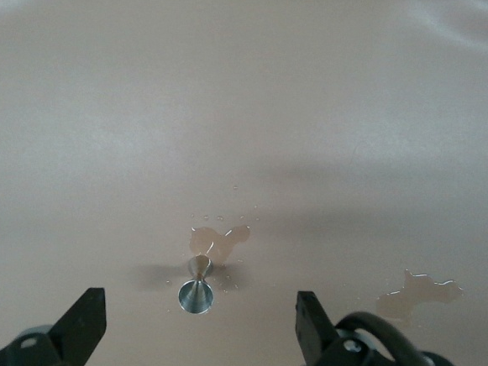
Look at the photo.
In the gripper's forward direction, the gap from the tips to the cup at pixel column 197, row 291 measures 0.272 meters.
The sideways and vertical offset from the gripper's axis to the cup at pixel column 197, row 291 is 0.023 meters to the left and 0.109 meters down.
